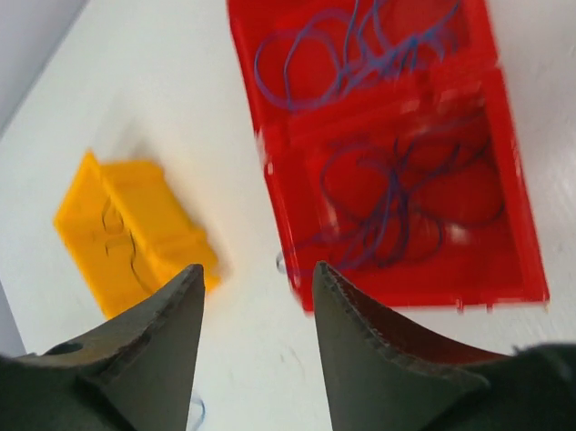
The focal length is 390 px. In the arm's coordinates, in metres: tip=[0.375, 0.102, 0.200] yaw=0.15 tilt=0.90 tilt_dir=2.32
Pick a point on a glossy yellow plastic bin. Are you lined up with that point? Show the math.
Glossy yellow plastic bin: pixel (115, 249)
Where the gripper would land if it went straight down: (403, 210)
Error right in the picture ≈ -0.320 m
Error up in the picture ≈ -0.069 m
Picture right, in the arm's axes = (cos(yaw), sin(yaw)) = (cos(0.15), sin(0.15)) = (0.989, 0.149)
Picture up, in the arm's axes = (-sin(yaw), cos(yaw)) = (-0.149, 0.989)
Move = error right · picture right + error up · picture up = -0.320 · (0.989, 0.149) + (-0.069) · (-0.149, 0.989) = (-0.306, -0.116) m
Goal = tip + move = (0.375, 0.102) + (-0.306, -0.116) = (0.069, -0.014) m
Distance to move = √((-0.306)² + (-0.116)²) = 0.327 m
Lined up (within 0.02 m)? 0.327 ≥ 0.02, so no
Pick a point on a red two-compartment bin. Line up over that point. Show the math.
Red two-compartment bin: pixel (378, 97)
Where the gripper would land if it went straight down: (403, 210)
Error right in the picture ≈ 0.003 m
Error up in the picture ≈ 0.073 m
Picture right, in the arm's axes = (cos(yaw), sin(yaw)) = (cos(0.15), sin(0.15)) = (0.989, 0.149)
Picture up, in the arm's axes = (-sin(yaw), cos(yaw)) = (-0.149, 0.989)
Move = error right · picture right + error up · picture up = 0.003 · (0.989, 0.149) + 0.073 · (-0.149, 0.989) = (-0.008, 0.073) m
Goal = tip + move = (0.375, 0.102) + (-0.008, 0.073) = (0.367, 0.175) m
Distance to move = √((-0.008)² + 0.073²) = 0.073 m
Lined up before moving (within 0.02 m)? 0.073 ≥ 0.02, so no
